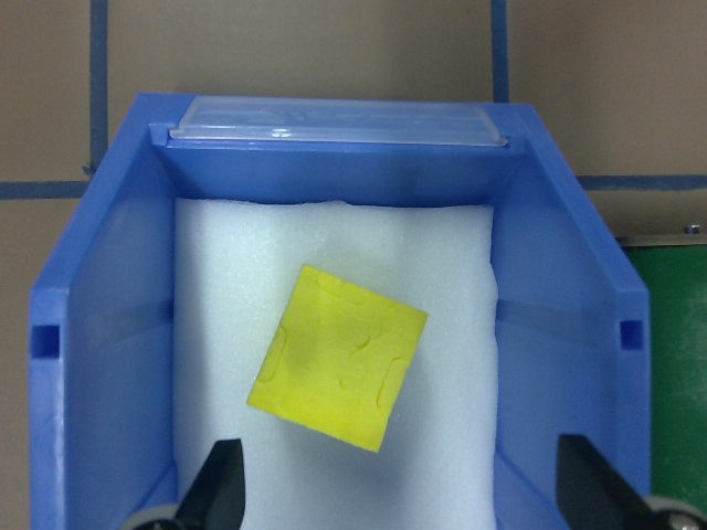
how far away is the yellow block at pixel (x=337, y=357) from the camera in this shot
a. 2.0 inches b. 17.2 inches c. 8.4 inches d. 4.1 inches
c
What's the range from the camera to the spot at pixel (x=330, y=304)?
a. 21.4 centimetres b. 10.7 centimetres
a
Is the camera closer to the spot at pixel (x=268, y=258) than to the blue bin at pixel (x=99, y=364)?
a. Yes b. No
b
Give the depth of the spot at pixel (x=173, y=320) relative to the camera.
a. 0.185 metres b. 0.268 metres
b
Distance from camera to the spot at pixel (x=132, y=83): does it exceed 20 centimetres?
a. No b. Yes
b
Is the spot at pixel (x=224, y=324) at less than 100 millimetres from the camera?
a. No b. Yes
a
